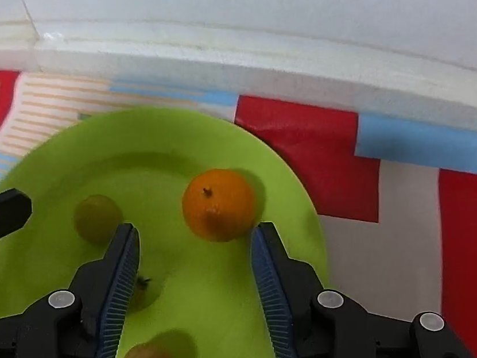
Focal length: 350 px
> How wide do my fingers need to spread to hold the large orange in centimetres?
about 3.9 centimeters
